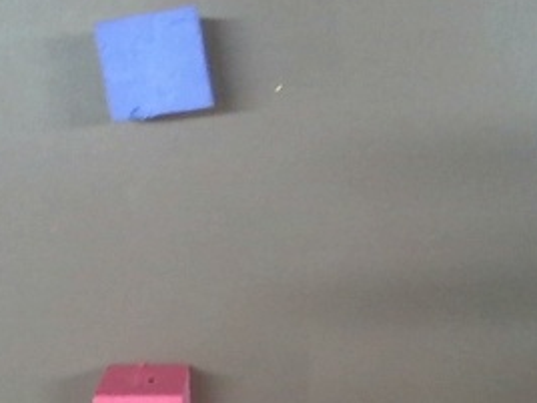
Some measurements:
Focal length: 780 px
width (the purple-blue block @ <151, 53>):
6 cm
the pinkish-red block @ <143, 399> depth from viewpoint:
52 cm
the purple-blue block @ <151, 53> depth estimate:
46 cm
